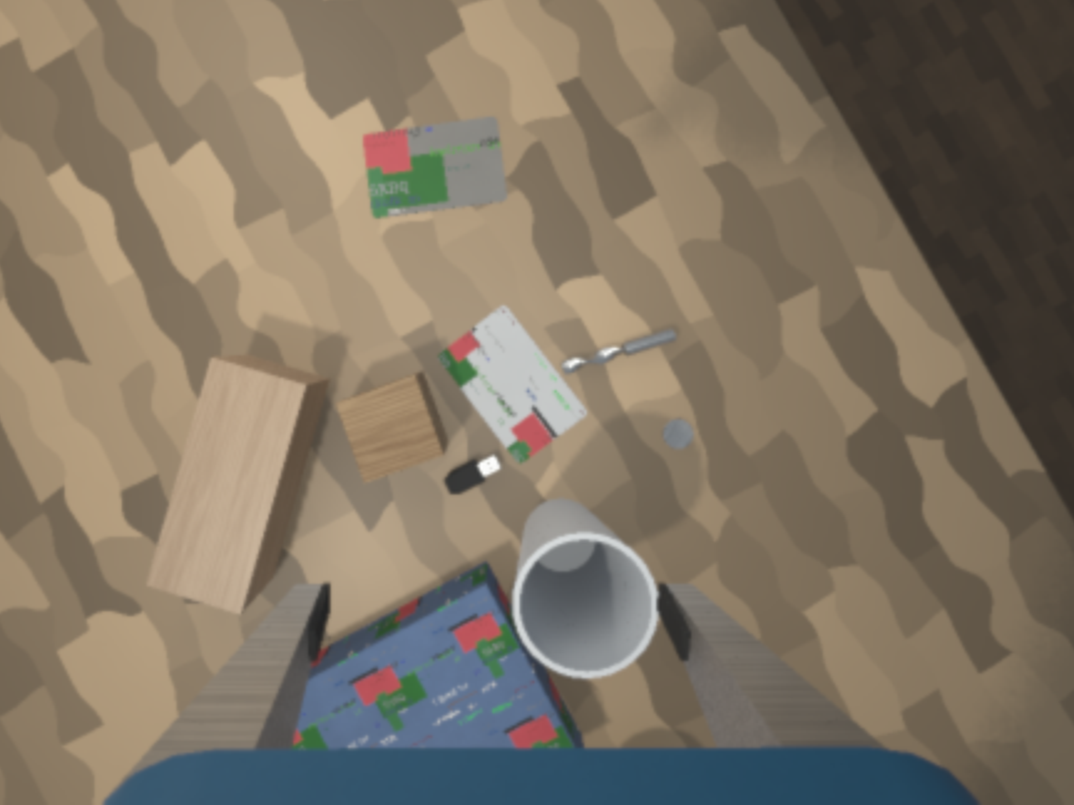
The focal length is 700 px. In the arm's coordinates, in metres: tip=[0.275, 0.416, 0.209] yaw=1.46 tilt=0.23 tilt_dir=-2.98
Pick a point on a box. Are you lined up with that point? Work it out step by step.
Box: pixel (436, 679)
Going straight down, the gripper lands at: (492, 420)
Offset right in the image ≈ -0.030 m
Offset up in the image ≈ -0.142 m
Image right, in the arm's axes = (cos(yaw), sin(yaw)) = (cos(1.46), sin(1.46)) = (0.111, 0.994)
Image up, in the arm's axes = (-sin(yaw), cos(yaw)) = (-0.994, 0.111)
Move = offset right × image right + offset up × image up = -0.030 × (0.111, 0.994) + (-0.142) × (-0.994, 0.111) = (0.138, -0.046) m
Target = tip + move = (0.275, 0.416) + (0.138, -0.046) = (0.413, 0.370) m
Distance to move = √(0.138² + (-0.046)²) = 0.145 m
Lined up (within 0.02 m)? 0.145 ≥ 0.02, so no
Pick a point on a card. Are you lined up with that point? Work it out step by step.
Card: pixel (513, 383)
Going straight down, the gripper lands at: (492, 420)
Offset right in the image ≈ 0.013 m
Offset up in the image ≈ 0.023 m
Image right, in the arm's axes = (cos(yaw), sin(yaw)) = (cos(1.46), sin(1.46)) = (0.111, 0.994)
Image up, in the arm's axes = (-sin(yaw), cos(yaw)) = (-0.994, 0.111)
Move = offset right × image right + offset up × image up = 0.013 × (0.111, 0.994) + 0.023 × (-0.994, 0.111) = (-0.021, 0.015) m
Target = tip + move = (0.275, 0.416) + (-0.021, 0.015) = (0.254, 0.431) m
Distance to move = √((-0.021)² + 0.015²) = 0.026 m
Lined up (within 0.02 m)? 0.026 ≥ 0.02, so no
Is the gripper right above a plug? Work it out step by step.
Plug: pixel (471, 475)
Going straight down, the gripper lands at: (492, 420)
Offset right in the image ≈ -0.013 m
Offset up in the image ≈ -0.033 m
Image right, in the arm's axes = (cos(yaw), sin(yaw)) = (cos(1.46), sin(1.46)) = (0.111, 0.994)
Image up, in the arm's axes = (-sin(yaw), cos(yaw)) = (-0.994, 0.111)
Move = offset right × image right + offset up × image up = -0.013 × (0.111, 0.994) + (-0.033) × (-0.994, 0.111) = (0.031, -0.017) m
Target = tip + move = (0.275, 0.416) + (0.031, -0.017) = (0.306, 0.399) m
Distance to move = √(0.031² + (-0.017)²) = 0.035 m
Lined up (within 0.02 m)? 0.035 ≥ 0.02, so no
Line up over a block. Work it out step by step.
Block: pixel (394, 426)
Going straight down, the gripper lands at: (492, 420)
Offset right in the image ≈ -0.056 m
Offset up in the image ≈ 0.002 m
Image right, in the arm's axes = (cos(yaw), sin(yaw)) = (cos(1.46), sin(1.46)) = (0.111, 0.994)
Image up, in the arm's axes = (-sin(yaw), cos(yaw)) = (-0.994, 0.111)
Move = offset right × image right + offset up × image up = -0.056 × (0.111, 0.994) + 0.002 × (-0.994, 0.111) = (-0.008, -0.055) m
Target = tip + move = (0.275, 0.416) + (-0.008, -0.055) = (0.267, 0.361) m
Distance to move = √((-0.008)² + (-0.055)²) = 0.056 m
Lined up already (within 0.02 m)? 0.056 ≥ 0.02, so no
